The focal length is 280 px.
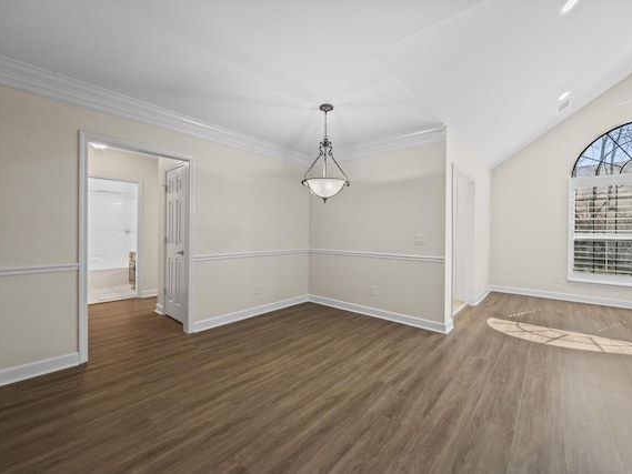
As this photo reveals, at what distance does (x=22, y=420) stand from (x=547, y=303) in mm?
6903

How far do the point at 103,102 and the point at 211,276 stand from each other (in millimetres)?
2181

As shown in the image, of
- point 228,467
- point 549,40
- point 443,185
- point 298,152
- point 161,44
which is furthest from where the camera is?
point 298,152

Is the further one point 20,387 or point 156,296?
point 156,296

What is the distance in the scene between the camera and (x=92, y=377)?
2422 mm

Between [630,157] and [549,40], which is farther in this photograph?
[630,157]

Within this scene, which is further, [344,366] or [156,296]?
[156,296]

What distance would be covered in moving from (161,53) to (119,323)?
341 cm

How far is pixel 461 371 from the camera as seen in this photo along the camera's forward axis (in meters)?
2.62

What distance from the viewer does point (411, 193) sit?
3817mm

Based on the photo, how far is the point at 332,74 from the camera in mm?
2465

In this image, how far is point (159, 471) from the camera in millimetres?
1484

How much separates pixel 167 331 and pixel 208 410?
188cm

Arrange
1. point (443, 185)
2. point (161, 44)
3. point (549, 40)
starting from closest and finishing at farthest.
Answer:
1. point (161, 44)
2. point (549, 40)
3. point (443, 185)

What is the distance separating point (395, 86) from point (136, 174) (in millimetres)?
4805

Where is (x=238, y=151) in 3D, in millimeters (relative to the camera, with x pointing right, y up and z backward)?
(-1096, 1202, -3932)

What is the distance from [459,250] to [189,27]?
199 inches

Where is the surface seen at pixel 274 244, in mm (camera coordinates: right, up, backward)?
(-664, -128, -4497)

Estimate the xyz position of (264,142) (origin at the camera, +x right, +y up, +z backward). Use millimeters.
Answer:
(-765, 1409, -4174)

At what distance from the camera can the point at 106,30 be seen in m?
1.91

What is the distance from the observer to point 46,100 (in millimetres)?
2463

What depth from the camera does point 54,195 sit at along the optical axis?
8.26 ft

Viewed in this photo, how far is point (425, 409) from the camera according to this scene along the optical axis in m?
2.05
